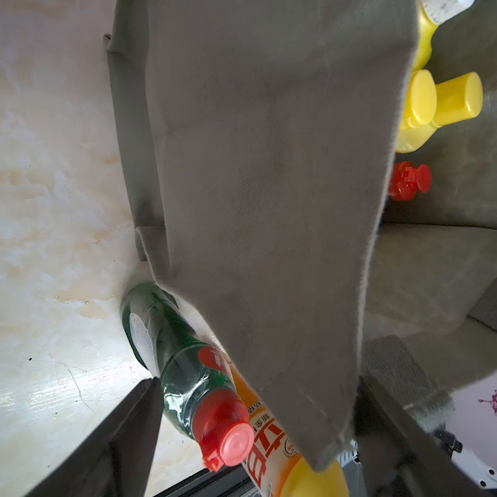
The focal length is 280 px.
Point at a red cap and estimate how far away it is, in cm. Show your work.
Location: (221, 428)
Edge pixels: (194, 437), (248, 421)
Apparent size = √((248 - 194)² + (437 - 421)²) = 56 px
Actual size ≈ 3.0 cm
Distance from the camera = focal length · actual size / apparent size = 280 · 3.0 / 56 = 15.0 cm
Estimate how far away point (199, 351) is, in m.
0.183
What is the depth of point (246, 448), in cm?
14.5
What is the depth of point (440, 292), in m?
0.195
